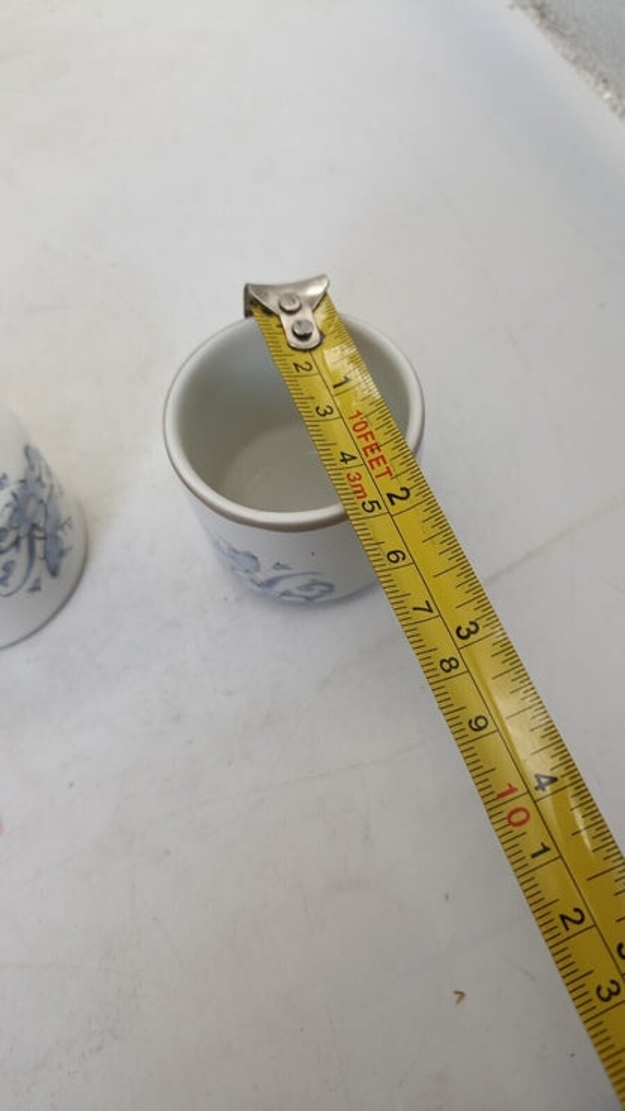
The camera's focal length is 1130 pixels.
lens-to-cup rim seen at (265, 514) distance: 0.206 meters
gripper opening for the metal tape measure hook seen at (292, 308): 0.018 meters
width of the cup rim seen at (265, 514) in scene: 0.048 meters
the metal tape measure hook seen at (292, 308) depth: 0.232 meters
